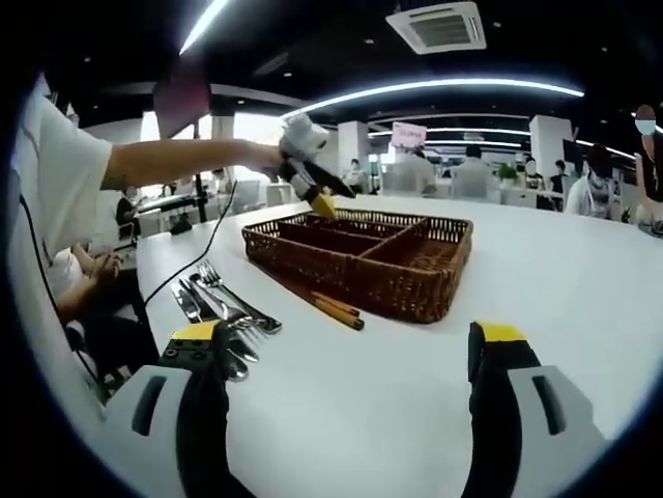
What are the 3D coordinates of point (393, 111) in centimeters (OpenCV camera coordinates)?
(106.0, -249.6, 397.7)

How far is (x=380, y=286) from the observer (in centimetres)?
21.1

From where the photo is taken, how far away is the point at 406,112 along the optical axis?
3865mm

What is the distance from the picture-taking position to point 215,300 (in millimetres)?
233

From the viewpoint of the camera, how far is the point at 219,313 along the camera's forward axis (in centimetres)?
20.7

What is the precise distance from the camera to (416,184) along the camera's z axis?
189.3cm

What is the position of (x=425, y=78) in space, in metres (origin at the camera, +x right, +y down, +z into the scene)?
(1.289, -2.380, 2.611)

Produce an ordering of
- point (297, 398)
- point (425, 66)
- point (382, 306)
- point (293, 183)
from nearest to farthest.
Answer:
point (297, 398)
point (382, 306)
point (293, 183)
point (425, 66)

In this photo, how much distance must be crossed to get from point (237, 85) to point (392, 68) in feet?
8.23

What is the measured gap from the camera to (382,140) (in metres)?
4.62

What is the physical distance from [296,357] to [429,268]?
21.6cm

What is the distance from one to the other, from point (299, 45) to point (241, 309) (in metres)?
3.03

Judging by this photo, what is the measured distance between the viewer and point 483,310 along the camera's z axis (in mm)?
193

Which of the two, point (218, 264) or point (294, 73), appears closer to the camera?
point (218, 264)

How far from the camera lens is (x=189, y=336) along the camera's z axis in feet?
0.25

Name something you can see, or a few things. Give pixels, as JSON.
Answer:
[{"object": "white table", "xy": [559, 280]}]

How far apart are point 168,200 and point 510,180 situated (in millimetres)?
3111

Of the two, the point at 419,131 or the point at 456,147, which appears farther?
the point at 456,147
